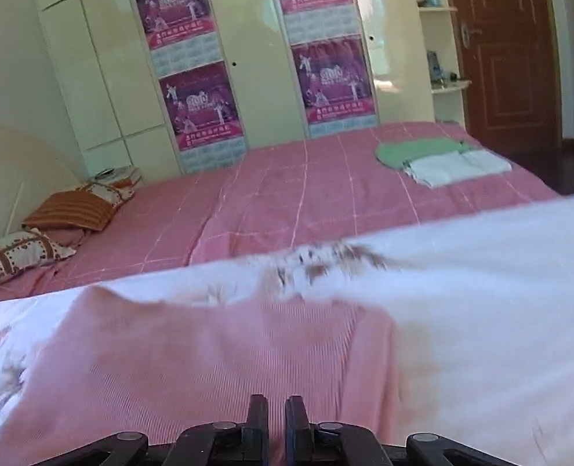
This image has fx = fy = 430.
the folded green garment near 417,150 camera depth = 1.3 metres
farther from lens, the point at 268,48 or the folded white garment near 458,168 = The point at 268,48
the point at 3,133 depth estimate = 1.6 metres
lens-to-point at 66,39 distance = 2.1 metres
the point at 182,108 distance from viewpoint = 2.3 metres
